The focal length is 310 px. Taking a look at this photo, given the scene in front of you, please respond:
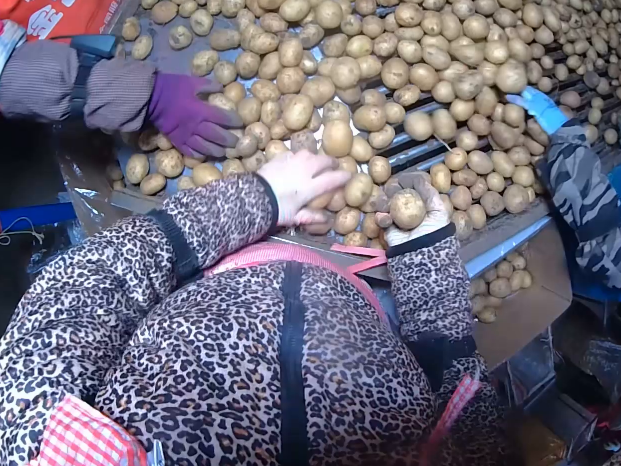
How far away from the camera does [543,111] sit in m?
0.378

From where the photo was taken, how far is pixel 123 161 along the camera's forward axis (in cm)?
48.0

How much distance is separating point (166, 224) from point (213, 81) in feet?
0.783

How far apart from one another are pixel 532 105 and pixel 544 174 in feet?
0.398

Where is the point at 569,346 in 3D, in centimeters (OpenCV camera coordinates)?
(157.9, 72.9, 129.5)

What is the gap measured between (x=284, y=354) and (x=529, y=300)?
2.280 ft

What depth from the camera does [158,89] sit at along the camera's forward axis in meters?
0.339

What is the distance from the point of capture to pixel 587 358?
1044 millimetres

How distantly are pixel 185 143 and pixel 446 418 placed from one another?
0.450 meters

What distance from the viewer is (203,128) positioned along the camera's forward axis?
15.92 inches

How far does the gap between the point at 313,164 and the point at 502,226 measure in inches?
13.70

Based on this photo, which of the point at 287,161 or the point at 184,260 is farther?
the point at 287,161

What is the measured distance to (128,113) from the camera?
0.322 meters

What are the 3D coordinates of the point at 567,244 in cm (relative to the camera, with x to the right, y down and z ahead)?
(50.6, 2.6, 45.3)

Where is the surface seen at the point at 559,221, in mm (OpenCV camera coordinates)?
(472, -19, 445)

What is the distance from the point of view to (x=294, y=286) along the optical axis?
277 millimetres

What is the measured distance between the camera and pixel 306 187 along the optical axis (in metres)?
0.405

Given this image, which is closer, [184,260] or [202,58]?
[184,260]

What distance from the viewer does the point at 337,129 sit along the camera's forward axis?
42.6 cm

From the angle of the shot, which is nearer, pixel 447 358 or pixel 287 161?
pixel 447 358

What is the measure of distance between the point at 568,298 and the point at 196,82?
862 millimetres
